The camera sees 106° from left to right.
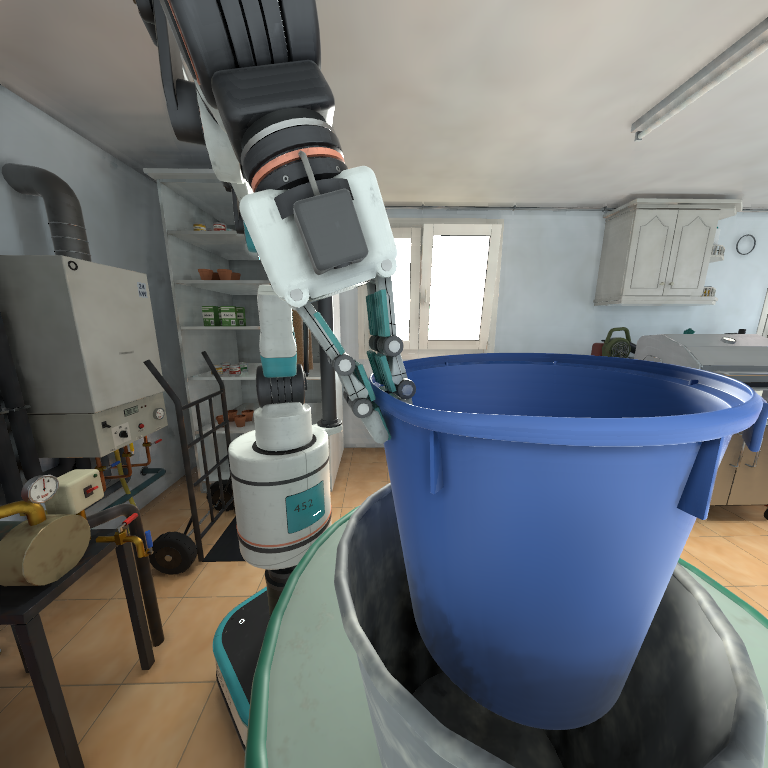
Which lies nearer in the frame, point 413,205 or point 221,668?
point 221,668

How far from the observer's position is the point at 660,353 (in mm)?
1912

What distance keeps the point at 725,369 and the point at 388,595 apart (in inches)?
94.44

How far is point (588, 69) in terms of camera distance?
119.4cm

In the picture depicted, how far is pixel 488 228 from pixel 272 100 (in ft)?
9.04

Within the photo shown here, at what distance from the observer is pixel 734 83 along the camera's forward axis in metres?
1.26

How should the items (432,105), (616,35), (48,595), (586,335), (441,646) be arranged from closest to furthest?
1. (441,646)
2. (48,595)
3. (616,35)
4. (432,105)
5. (586,335)

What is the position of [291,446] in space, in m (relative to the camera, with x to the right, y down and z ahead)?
(-0.259, 0.175, 0.806)

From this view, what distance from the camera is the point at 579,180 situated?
2.11 metres

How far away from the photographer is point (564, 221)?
2.62 meters

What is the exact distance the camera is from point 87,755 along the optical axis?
0.86m

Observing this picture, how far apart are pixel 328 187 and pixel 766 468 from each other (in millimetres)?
2964

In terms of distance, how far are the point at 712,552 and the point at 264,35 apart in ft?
8.79

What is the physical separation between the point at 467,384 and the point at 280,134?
1.076 ft

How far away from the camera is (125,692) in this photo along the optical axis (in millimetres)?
1008

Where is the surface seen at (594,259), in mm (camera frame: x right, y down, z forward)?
(1968, -1164, 2689)

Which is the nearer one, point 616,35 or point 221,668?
point 221,668

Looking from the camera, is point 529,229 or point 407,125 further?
point 529,229

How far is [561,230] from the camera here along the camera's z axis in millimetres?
2631

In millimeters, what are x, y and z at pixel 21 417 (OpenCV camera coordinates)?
(-1608, 149, 1276)

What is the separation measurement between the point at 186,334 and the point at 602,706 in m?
2.44

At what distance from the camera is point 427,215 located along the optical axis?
2581 millimetres

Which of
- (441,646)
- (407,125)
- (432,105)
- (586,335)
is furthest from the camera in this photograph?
(586,335)
